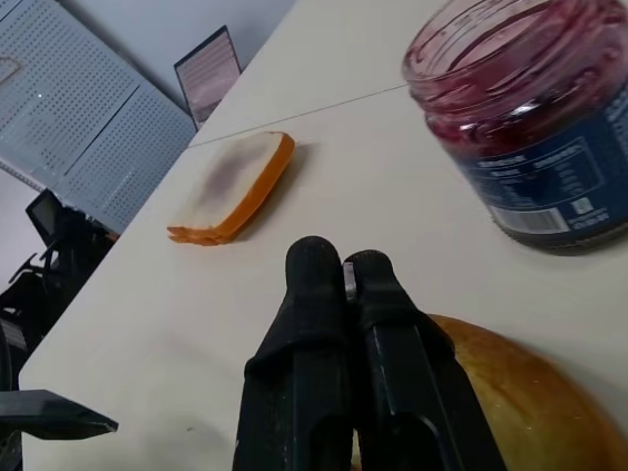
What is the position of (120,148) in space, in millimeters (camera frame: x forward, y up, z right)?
(1453, 292, -652)

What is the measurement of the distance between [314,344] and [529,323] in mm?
107

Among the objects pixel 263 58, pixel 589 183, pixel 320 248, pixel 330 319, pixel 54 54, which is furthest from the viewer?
pixel 54 54

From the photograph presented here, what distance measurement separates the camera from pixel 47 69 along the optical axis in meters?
1.304

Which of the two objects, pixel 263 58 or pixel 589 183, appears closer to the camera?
pixel 589 183

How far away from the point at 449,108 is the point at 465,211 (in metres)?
0.080

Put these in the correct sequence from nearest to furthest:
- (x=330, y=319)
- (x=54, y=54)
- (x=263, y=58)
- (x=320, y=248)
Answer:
(x=330, y=319), (x=320, y=248), (x=263, y=58), (x=54, y=54)

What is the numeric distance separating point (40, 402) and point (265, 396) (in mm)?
164

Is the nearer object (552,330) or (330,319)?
(330,319)

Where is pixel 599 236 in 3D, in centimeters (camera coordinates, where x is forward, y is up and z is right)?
(14.0, 0.0, 8.9)

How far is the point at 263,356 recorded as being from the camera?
0.217 ft

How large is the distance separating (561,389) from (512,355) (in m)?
0.015

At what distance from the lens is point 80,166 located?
139.7 cm

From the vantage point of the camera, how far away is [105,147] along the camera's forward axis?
1428 millimetres

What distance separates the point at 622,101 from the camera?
0.380ft

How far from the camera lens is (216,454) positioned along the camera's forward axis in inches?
8.08

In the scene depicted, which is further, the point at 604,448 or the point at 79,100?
the point at 79,100

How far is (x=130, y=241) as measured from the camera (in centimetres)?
56.3

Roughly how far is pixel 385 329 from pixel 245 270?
23.7cm

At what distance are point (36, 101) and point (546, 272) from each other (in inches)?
60.59

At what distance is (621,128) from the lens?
0.389 ft

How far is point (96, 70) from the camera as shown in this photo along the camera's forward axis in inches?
54.22

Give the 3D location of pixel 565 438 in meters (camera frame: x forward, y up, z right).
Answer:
(0.105, -0.048, 0.059)
